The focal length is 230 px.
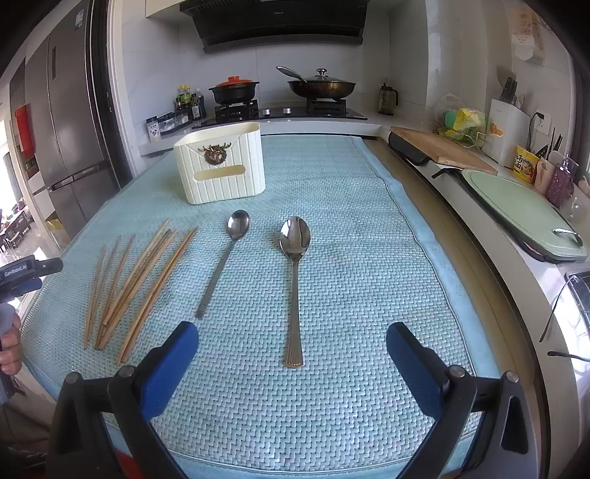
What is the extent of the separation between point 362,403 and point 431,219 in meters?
0.330

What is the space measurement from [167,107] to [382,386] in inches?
55.56

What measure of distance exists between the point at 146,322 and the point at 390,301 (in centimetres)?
28.0

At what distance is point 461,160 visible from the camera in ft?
1.339

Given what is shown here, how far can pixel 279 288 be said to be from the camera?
252mm

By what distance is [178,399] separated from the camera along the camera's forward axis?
0.482ft

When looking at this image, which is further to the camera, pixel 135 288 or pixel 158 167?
pixel 158 167

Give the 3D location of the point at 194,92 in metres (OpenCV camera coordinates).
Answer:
(-0.601, -0.906, 1.076)

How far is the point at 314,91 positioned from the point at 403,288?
0.922m

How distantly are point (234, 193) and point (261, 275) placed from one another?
207 mm

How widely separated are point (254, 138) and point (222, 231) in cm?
16.8

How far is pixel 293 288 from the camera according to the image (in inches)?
9.76

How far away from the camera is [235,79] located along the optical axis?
0.877 metres

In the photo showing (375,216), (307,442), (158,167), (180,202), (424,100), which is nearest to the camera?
(307,442)

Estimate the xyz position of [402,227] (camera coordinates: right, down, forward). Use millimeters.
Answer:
(172, -21, 338)

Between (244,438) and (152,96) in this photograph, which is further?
(152,96)

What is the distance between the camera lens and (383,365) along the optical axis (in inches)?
6.84

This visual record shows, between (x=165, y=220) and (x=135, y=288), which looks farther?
(x=165, y=220)

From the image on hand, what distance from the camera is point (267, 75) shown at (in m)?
1.078

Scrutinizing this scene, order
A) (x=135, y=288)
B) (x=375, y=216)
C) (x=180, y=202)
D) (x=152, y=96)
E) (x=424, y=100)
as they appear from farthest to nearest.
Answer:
(x=152, y=96) → (x=424, y=100) → (x=180, y=202) → (x=375, y=216) → (x=135, y=288)

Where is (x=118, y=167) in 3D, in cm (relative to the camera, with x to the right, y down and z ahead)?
(-80.6, -34.9, 77.6)

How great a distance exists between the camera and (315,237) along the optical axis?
12.74 inches

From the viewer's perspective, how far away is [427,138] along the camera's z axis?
21.38 inches
